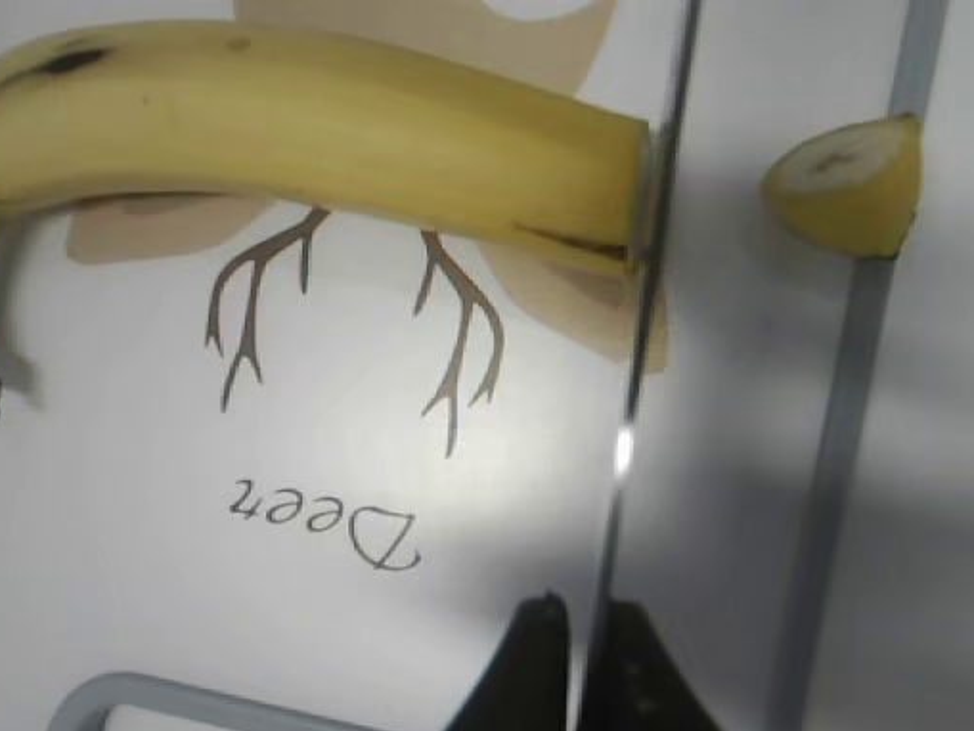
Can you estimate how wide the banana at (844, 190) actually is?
Roughly 3.1cm

